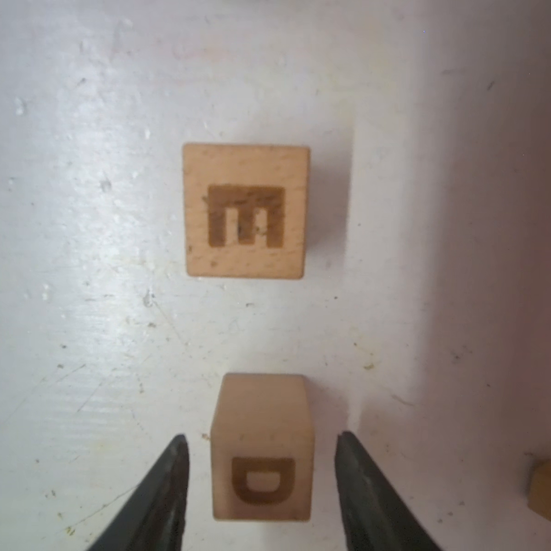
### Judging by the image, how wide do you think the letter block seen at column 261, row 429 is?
2.9 cm

